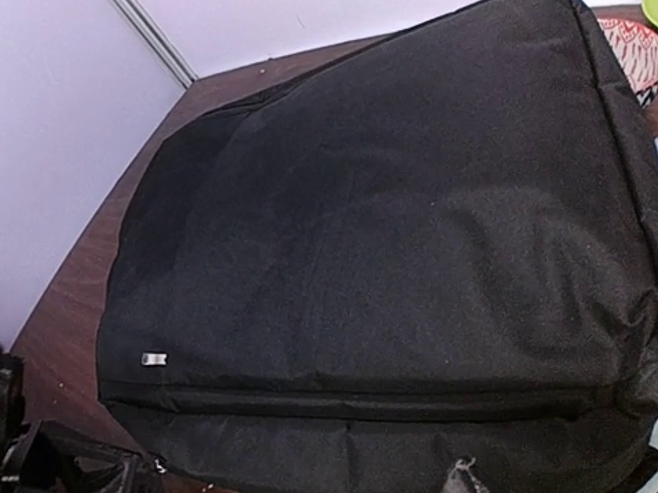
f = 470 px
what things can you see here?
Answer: a black fabric bag, a brown surface, pale walls, a red-and-white patterned item and part of a black gripper
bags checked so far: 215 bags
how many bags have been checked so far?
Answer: 215 bags
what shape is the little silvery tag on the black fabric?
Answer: a small rectangle
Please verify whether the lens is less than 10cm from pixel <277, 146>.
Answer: No
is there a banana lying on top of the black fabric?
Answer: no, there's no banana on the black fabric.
